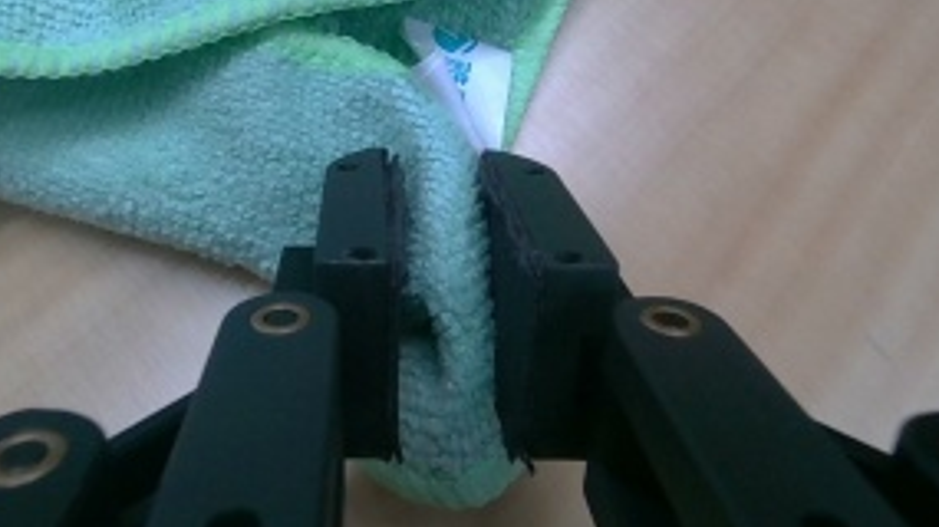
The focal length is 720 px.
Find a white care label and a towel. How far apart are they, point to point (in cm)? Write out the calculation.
White care label: at (462, 67), depth ≈ 11.3 cm
Towel: at (67, 21), depth ≈ 9.7 cm
Difference across the image ≈ 5.5 cm
Depth difference = 11.3 - 9.7 = 1.6 cm
Total distance = √(difference across the image² + depth difference²) = √(5.5² + 1.6²) = 5.7 cm
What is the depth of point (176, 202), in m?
0.100
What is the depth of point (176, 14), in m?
0.096
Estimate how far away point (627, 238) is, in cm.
12.0
